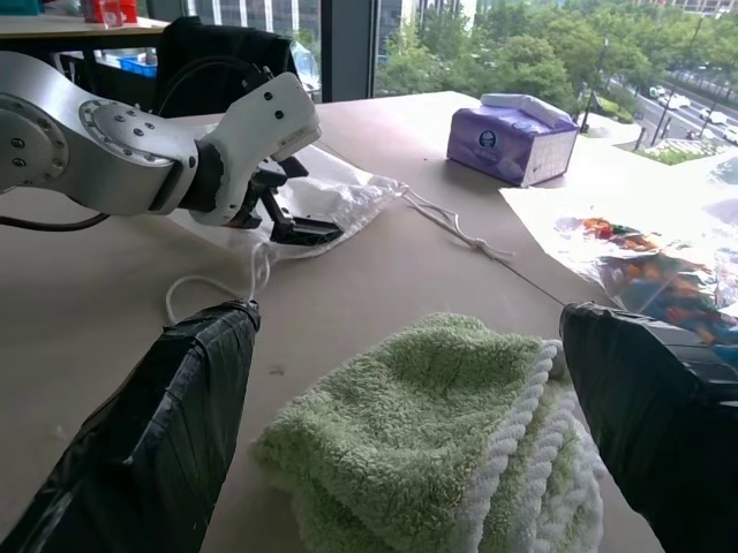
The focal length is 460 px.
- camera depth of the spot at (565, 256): 0.35 metres.
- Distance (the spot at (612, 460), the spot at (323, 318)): 0.22 metres.
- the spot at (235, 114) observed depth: 0.29 metres.
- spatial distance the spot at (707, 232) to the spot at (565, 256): 0.09 metres.
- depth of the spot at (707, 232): 0.29 metres.
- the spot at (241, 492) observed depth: 0.18 metres.
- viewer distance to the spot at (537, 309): 0.30 metres.
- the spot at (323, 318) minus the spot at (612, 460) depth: 0.21 metres.
